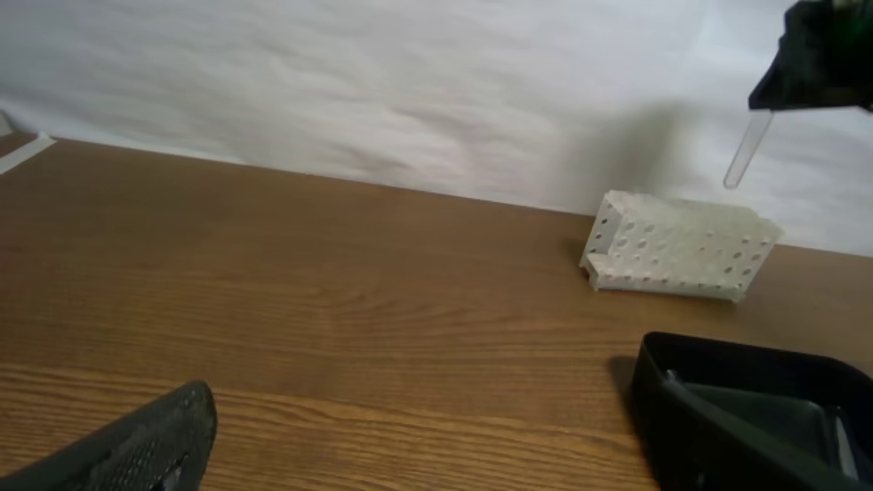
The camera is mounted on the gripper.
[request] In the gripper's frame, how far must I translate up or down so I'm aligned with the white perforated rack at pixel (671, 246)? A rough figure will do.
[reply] 13 centimetres down
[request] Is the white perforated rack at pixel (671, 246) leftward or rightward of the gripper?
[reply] right
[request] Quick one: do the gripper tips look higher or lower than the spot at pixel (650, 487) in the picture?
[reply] higher
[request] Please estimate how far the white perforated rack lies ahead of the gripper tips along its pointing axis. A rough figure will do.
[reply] about 35 centimetres
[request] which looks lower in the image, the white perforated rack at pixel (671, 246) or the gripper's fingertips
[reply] the gripper's fingertips
